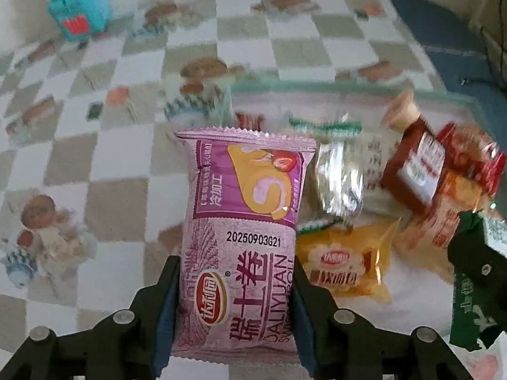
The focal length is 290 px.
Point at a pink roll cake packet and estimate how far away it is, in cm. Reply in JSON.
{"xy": [245, 176], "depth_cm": 10.3}
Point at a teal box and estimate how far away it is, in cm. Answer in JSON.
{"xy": [80, 10], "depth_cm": 31.7}
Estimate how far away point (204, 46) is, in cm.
32.2
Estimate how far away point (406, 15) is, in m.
0.337
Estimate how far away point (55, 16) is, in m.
0.313
